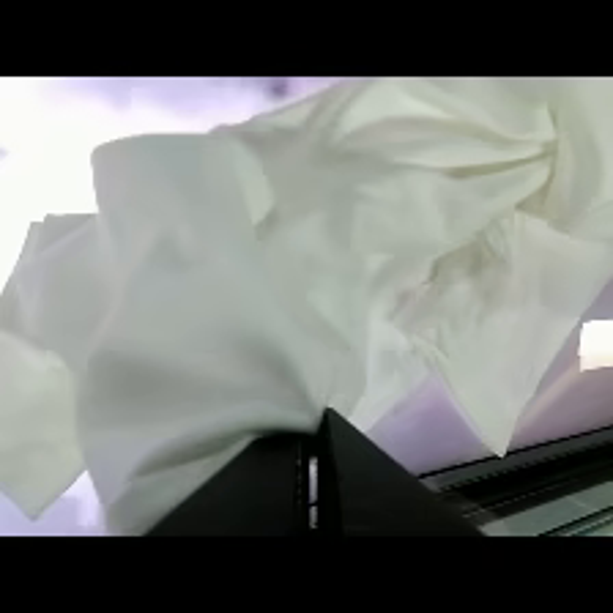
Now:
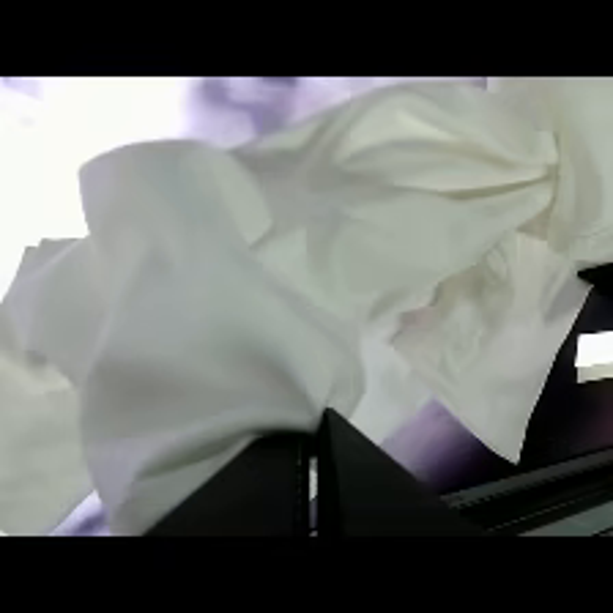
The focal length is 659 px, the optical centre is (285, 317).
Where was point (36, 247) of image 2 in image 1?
[42, 223]
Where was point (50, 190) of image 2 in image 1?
[51, 168]
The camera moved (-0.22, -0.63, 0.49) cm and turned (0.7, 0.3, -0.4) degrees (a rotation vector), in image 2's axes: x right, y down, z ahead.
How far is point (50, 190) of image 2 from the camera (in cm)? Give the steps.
In image 1: (51, 168)
Lens distortion: small
Without the rotation = (51, 168) rotated by (-0.7, -0.3, 0.4) degrees = (49, 175)
Shift in y = 175 - 190 = -15 px
Pixels from centre = 175 - 317 = -142 px
Depth = (focal length × move down - pixels from centre × move ahead) / shift = (659 × (-0.63) - (-142) × 0.49) / (-15) = (-415.17 - (-69.58)) / (-15) = -345.59 / (-15) = 23.0 cm
